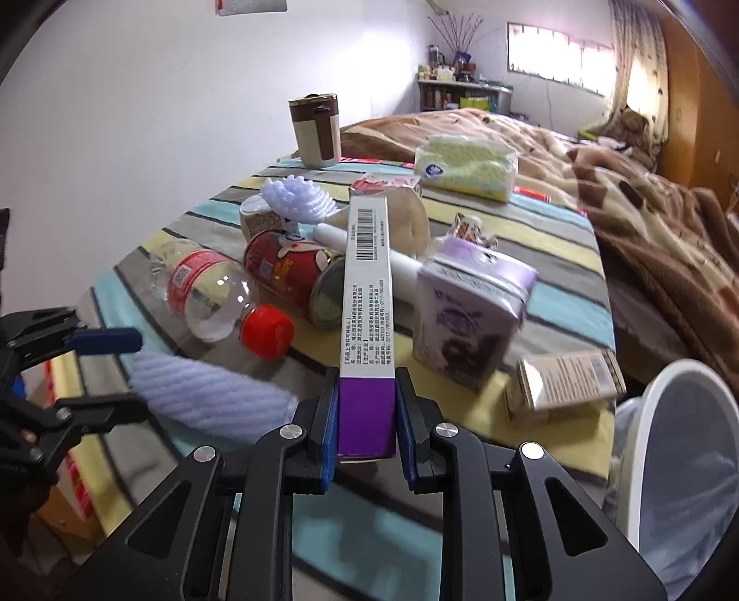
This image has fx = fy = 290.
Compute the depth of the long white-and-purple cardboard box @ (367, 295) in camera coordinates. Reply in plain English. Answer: Judging by eye, the long white-and-purple cardboard box @ (367, 295) is 0.121 m from the camera.
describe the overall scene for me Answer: A gripper works over a striped cloth cluttered with household items such as a bottle, boxes and a tumbler. A rumpled brown blanket lies behind it, with a bright curtained window at the back of the room. A lined bin stands at the right edge.
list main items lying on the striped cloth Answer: Plastic bottle, cans, cartons, tissue pack, tumbler, lilac textured items
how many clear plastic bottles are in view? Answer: There is one clear plastic bottle.
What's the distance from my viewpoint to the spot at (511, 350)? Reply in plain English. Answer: In camera coordinates, the spot at (511, 350) has a depth of 0.167 m.
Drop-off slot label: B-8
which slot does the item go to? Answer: It goes to slot B-8.
